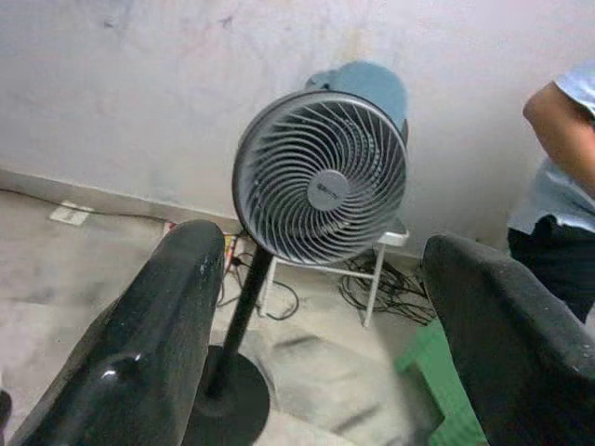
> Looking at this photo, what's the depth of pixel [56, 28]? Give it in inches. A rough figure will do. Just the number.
39
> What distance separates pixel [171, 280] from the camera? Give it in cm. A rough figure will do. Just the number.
7
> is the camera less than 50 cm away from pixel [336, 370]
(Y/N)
N
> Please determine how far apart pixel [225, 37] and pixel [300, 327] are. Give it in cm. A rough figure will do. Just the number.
90
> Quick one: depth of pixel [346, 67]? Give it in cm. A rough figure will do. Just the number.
120
